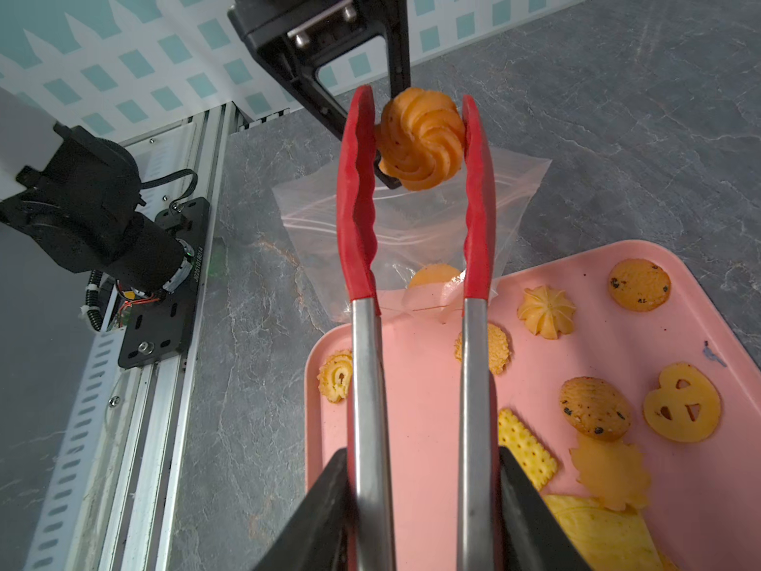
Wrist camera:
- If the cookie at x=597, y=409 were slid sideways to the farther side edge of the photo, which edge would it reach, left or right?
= left
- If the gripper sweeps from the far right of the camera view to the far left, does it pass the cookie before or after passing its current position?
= before
